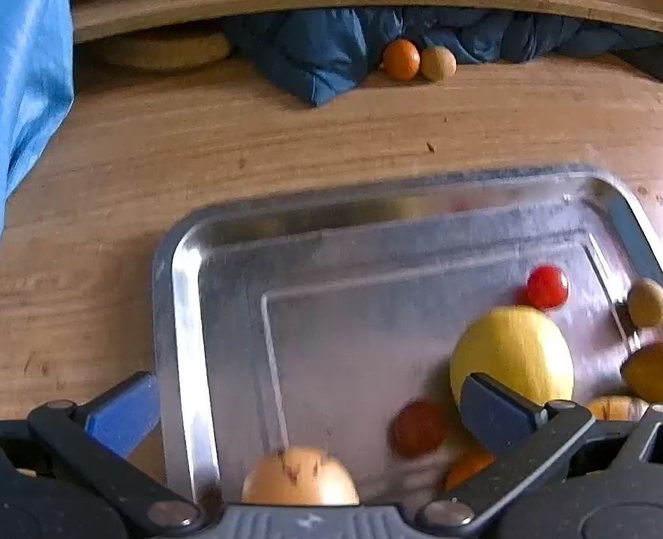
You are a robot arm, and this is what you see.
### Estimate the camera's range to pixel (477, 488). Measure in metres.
0.066 metres

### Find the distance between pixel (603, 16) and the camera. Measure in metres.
0.307 metres

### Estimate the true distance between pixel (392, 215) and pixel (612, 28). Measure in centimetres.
30.5 centimetres

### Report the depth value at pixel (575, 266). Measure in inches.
10.7 inches

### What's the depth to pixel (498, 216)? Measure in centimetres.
28.1 centimetres

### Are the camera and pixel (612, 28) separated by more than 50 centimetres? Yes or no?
no

